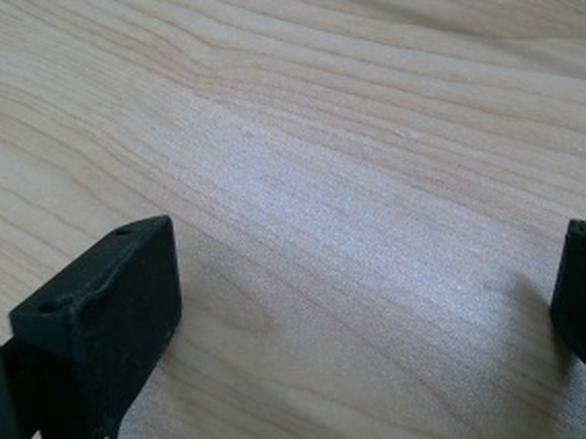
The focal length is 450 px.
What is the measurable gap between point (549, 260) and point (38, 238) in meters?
0.123

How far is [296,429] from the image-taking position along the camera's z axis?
89mm

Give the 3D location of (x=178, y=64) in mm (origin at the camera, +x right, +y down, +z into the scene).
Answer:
(-34, -46, 137)

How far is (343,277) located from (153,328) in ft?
0.140

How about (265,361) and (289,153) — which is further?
(289,153)

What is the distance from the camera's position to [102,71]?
0.138 m

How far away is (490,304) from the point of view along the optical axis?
0.321ft

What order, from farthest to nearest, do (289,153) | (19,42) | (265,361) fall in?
(19,42), (289,153), (265,361)

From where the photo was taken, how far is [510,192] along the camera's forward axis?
0.363 ft

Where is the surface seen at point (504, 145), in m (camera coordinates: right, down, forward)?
(0.057, -0.020, 0.117)

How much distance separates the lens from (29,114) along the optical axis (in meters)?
0.131

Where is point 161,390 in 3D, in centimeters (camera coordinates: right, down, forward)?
(-2.7, 3.6, 9.4)

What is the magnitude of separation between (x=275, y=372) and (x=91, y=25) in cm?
12.3

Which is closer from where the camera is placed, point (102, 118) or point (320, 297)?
point (320, 297)

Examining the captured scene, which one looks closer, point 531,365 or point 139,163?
point 531,365

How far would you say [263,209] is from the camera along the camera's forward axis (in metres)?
0.113

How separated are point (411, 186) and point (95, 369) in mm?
81

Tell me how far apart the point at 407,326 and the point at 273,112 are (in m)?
0.069

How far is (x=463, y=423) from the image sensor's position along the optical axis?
8.7 centimetres

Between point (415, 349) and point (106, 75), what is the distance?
116mm

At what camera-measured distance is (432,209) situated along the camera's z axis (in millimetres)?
110

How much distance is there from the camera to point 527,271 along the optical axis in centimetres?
10.1

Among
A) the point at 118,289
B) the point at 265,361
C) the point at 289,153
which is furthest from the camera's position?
the point at 289,153
